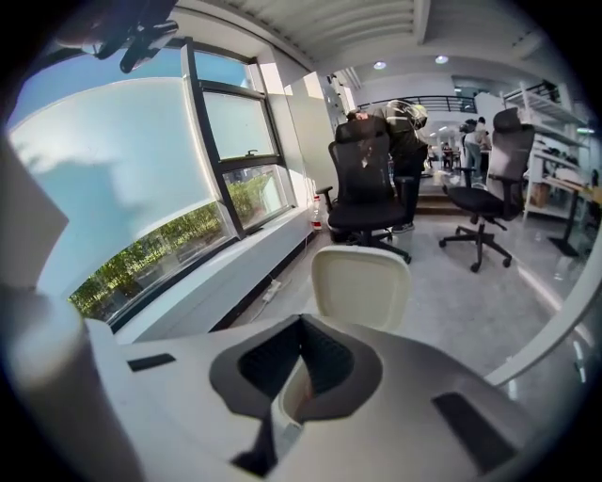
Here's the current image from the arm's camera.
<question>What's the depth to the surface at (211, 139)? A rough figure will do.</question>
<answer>approximately 84 cm</answer>
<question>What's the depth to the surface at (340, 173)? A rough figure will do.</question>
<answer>approximately 109 cm</answer>
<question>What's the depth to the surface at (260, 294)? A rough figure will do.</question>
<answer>approximately 105 cm</answer>
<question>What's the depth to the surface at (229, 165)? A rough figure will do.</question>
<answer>approximately 106 cm</answer>
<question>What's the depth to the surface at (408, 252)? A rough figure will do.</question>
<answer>approximately 102 cm</answer>
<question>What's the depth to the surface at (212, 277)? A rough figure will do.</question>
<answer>approximately 75 cm</answer>
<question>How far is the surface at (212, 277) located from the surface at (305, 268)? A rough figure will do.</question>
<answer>approximately 73 cm</answer>
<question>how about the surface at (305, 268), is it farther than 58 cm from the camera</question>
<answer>yep</answer>
